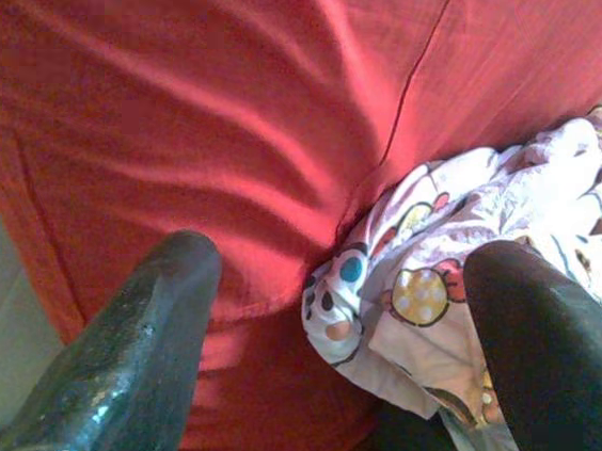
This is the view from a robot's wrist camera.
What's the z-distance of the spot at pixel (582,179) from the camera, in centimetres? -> approx. 54.5 cm
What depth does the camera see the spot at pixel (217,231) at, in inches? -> approx. 12.2 in
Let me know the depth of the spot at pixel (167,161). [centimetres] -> approx. 23.8 cm
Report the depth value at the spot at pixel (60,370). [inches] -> approx. 2.3 in
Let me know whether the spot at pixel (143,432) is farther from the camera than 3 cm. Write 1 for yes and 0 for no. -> 1
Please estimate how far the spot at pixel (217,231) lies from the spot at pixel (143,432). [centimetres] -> approx. 25.2 cm
